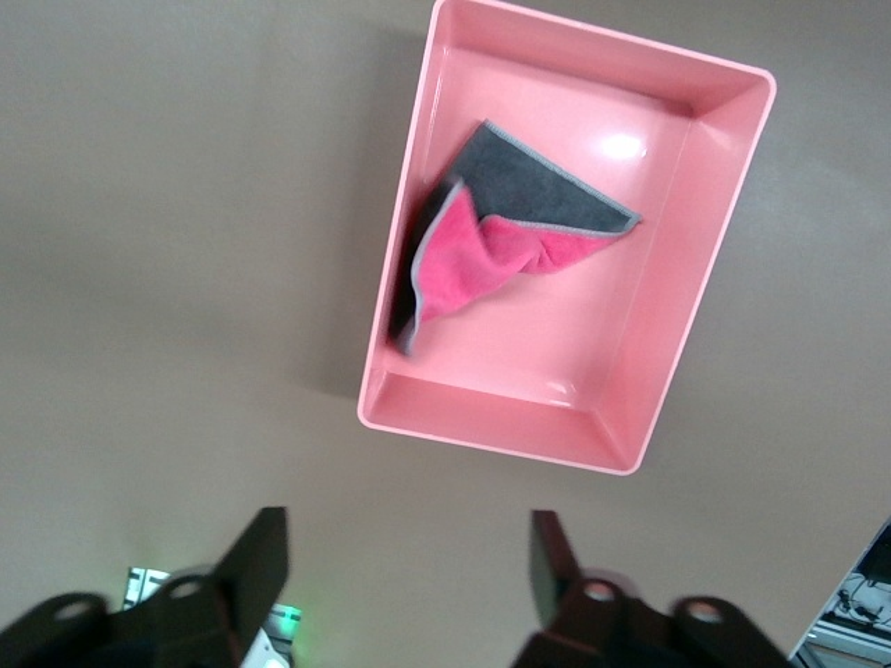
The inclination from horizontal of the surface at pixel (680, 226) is 87 deg.
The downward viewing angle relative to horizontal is 73 deg.
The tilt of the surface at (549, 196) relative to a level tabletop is 3 deg.
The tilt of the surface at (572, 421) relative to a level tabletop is 86 deg.
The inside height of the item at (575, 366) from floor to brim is 3.8 inches.
